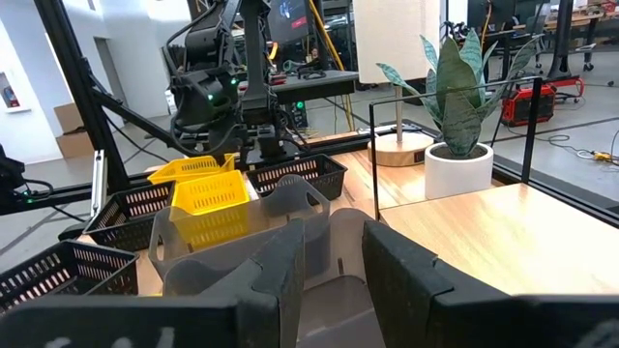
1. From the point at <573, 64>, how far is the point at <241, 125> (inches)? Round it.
248 inches.
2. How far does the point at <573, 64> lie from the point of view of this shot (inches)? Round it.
192 inches.
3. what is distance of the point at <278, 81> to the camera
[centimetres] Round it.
111 centimetres.
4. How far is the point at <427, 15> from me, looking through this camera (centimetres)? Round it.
52 centimetres.
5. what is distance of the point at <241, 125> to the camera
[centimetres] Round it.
61 centimetres.
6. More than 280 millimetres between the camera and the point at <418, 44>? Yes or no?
Yes.
